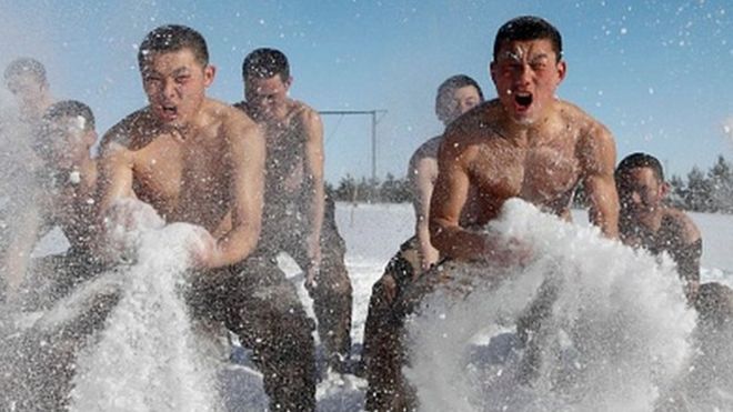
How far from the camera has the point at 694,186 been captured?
8227 mm

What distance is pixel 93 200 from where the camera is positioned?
4.41 metres

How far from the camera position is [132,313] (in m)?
3.35

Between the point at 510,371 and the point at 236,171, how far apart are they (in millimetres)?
1512

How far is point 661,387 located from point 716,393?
0.68m

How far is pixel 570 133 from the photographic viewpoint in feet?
12.5

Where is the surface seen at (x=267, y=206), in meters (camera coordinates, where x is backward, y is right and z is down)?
(-5.32, -0.56, 0.00)

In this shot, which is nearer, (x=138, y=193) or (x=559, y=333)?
(x=559, y=333)

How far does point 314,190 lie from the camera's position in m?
5.40

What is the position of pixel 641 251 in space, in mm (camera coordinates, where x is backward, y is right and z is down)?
(-3170, 915, 152)

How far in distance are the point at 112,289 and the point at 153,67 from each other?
35.8 inches

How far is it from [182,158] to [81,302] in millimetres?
719

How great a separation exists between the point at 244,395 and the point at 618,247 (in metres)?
1.98

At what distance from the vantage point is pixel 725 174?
6293mm

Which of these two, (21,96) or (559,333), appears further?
(21,96)

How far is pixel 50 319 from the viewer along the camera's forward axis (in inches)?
145

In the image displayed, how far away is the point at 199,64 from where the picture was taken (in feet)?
12.9

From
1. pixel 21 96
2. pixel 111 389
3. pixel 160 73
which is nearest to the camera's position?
pixel 111 389

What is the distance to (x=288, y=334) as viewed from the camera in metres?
3.64

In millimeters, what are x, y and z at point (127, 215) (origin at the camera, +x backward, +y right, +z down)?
(-3750, -943, 39)

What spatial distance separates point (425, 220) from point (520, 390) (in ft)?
4.26

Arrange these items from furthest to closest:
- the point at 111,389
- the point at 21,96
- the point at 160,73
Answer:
the point at 21,96, the point at 160,73, the point at 111,389

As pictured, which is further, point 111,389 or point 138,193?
point 138,193
